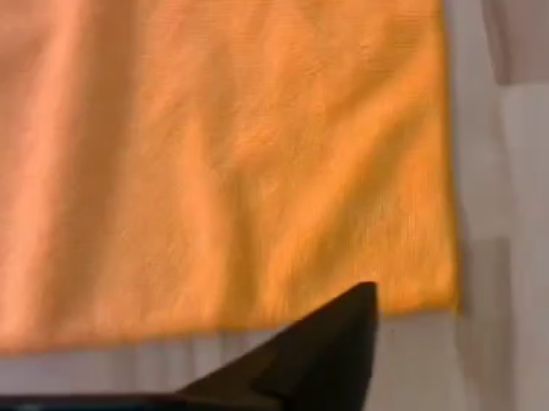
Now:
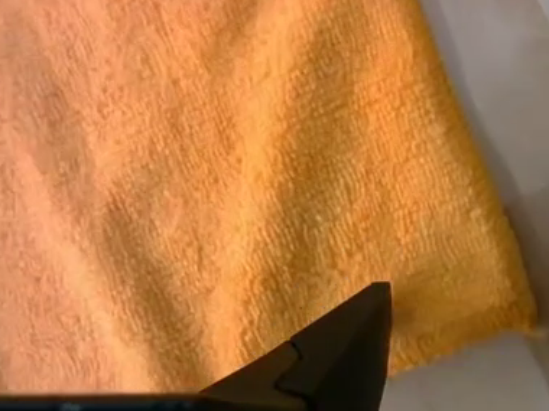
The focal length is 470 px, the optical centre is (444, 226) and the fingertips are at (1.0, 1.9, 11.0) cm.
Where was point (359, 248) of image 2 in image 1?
[378, 240]
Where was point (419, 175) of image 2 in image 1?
[423, 214]
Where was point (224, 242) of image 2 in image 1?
[300, 211]
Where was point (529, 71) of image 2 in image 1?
[492, 182]
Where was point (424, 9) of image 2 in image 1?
[450, 134]
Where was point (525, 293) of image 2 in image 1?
[459, 291]
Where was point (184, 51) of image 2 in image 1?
[318, 101]
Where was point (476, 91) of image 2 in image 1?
[463, 180]
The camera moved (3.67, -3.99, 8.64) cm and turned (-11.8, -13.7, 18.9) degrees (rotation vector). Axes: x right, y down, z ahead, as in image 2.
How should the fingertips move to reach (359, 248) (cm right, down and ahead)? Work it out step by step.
In image 1: (378, 240)
Lens distortion: small
Without the rotation = (378, 240) rotated by (11.8, 13.7, -18.9) degrees = (481, 146)
Shift in x = 481 - 359 = 122 px
Pixels from centre = 481 - 444 = 37 px
Depth = (focal length * move right - pixels from centre * move ahead) / shift = (470 * 3.67 - 37 * 8.64) / 122 = (1724.9 - 319.68) / 122 = 1405.22 / 122 = 11.5 cm
Right of the camera = (x - centre x) * depth / focal length = (359 - 444) * 11.5 / 470 = -2.1 cm
Down from the camera = (y - centre y) * depth / focal length = (248 - 226) * 11.5 / 470 = 0.5 cm
Offset = (right, down, depth) - fingertips = (-2.1, 0.5, 11.5) - (1.0, 1.9, 11.0) = (-3.1, -1.4, 0.5) cm
Would closing now pinch that exact spot? maybe
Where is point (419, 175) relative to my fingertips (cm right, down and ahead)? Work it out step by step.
In image 1: (423, 214)
Lens distortion: small
Without the rotation = (423, 214) rotated by (11.8, 13.7, -18.9) degrees = (516, 104)
Shift in x = 516 - 419 = 97 px
Pixels from centre = 516 - 444 = 72 px
Depth = (focal length * move right - pixels from centre * move ahead) / shift = (470 * 3.67 - 72 * 8.64) / 97 = (1724.9 - 622.08) / 97 = 1102.82 / 97 = 11.4 cm
Right of the camera = (x - centre x) * depth / focal length = (419 - 444) * 11.4 / 470 = -0.6 cm
Down from the camera = (y - centre y) * depth / focal length = (175 - 226) * 11.4 / 470 = -1.2 cm
Offset = (right, down, depth) - fingertips = (-0.6, -1.2, 11.4) - (1.0, 1.9, 11.0) = (-1.6, -3.1, 0.4) cm
Would closing now pinch that exact spot? no
